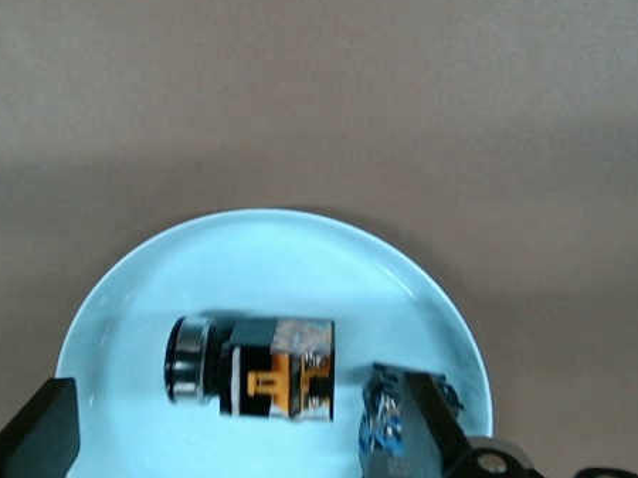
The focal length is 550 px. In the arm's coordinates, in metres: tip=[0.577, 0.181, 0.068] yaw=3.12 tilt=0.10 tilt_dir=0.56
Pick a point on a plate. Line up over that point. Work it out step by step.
Plate: at (155, 456)
Going straight down, the gripper lands at: (268, 297)
Offset right in the picture ≈ -0.054 m
Offset up in the picture ≈ -0.077 m
Picture right, in the arm's axes = (cos(yaw), sin(yaw)) = (cos(3.12), sin(3.12)) = (-1.000, 0.022)
Picture up, in the arm's axes = (-sin(yaw), cos(yaw)) = (-0.022, -1.000)
Move = offset right * picture right + offset up * picture up = -0.054 * (-1.000, 0.022) + (-0.077) * (-0.022, -1.000) = (0.056, 0.076) m
New position = tip + move = (0.577, 0.181) + (0.056, 0.076) = (0.633, 0.257) m
Length of the move = sqrt(0.056^2 + 0.076^2) = 0.094 m
Lined up before the move (within 0.02 m)? 0.094 >= 0.02, so no
